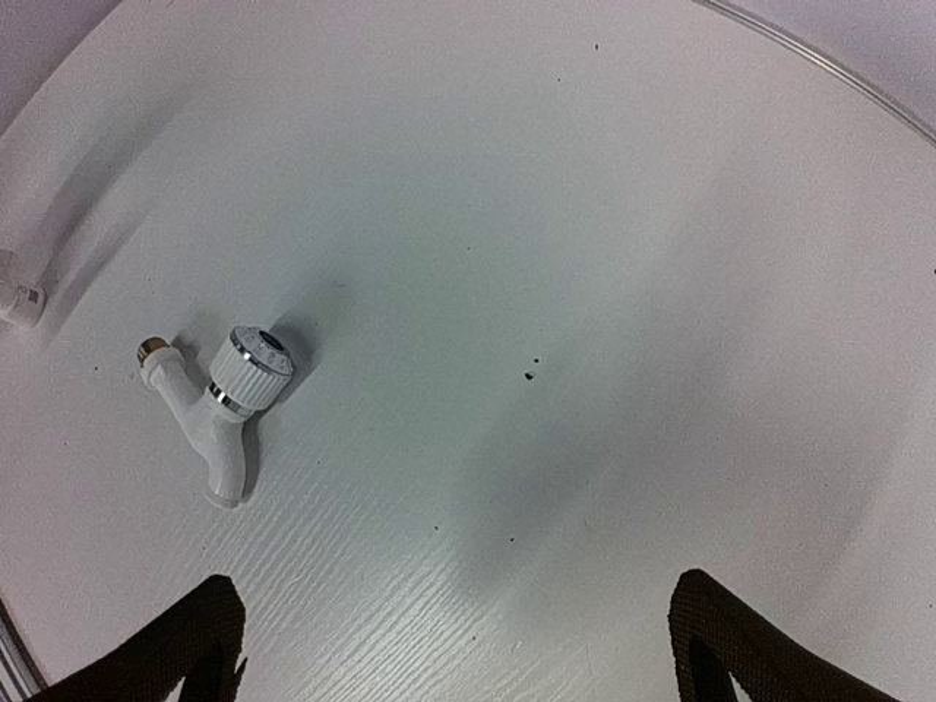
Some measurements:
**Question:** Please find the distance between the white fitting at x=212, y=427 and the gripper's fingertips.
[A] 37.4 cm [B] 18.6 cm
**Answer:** B

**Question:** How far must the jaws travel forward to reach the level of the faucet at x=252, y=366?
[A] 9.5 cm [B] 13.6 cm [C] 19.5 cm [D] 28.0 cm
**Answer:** B

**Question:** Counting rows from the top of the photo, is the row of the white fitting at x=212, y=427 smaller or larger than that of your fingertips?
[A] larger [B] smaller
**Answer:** B

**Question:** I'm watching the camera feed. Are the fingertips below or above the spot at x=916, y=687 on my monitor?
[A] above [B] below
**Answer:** A

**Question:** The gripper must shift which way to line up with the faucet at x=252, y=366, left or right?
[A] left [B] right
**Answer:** A

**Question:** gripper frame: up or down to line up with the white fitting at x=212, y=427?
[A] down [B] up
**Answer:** A

